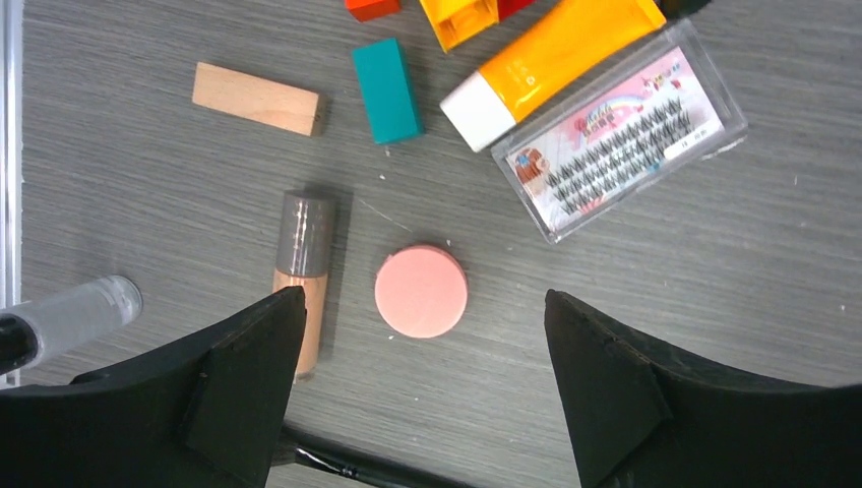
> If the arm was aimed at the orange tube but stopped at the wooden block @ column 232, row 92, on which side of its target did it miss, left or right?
Left.
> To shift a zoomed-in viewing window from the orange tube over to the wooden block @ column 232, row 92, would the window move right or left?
Left.
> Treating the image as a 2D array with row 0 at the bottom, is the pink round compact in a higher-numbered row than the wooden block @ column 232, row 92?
No.
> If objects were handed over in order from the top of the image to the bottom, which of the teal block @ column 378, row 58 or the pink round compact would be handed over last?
The pink round compact.
